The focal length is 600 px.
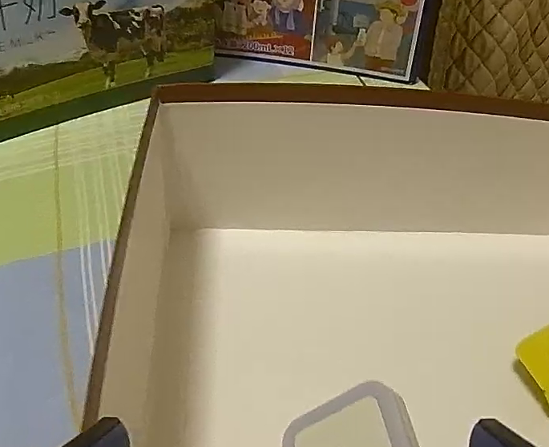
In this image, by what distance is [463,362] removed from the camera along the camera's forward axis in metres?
0.348

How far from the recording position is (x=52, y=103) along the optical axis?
493mm

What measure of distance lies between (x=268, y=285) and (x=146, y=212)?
0.111m

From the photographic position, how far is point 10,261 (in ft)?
1.290

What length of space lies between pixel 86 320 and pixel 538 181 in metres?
0.318

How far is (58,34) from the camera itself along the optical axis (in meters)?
0.457

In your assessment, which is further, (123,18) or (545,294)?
(123,18)

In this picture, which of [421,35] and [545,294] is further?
[421,35]

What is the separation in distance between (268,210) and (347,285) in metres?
0.074

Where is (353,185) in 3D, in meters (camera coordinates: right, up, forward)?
(0.052, 0.025, 0.395)

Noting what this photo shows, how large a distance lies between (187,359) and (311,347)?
74 mm

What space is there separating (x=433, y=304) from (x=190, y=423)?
175 mm

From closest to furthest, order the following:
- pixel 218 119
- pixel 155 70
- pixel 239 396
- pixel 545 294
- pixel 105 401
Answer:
pixel 105 401, pixel 239 396, pixel 218 119, pixel 545 294, pixel 155 70

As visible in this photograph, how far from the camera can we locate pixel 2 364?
0.332 metres

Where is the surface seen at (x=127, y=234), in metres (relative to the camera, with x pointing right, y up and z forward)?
(-0.065, -0.004, 0.260)

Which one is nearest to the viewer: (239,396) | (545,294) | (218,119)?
(239,396)

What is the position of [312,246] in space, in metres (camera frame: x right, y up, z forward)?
(0.026, -0.016, 0.413)

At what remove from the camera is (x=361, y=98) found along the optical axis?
1.162 ft

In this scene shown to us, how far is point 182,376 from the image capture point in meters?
0.335

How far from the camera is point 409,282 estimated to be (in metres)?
0.394

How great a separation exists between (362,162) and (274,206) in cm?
6.8

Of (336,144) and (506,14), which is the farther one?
(506,14)

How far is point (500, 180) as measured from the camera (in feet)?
1.293
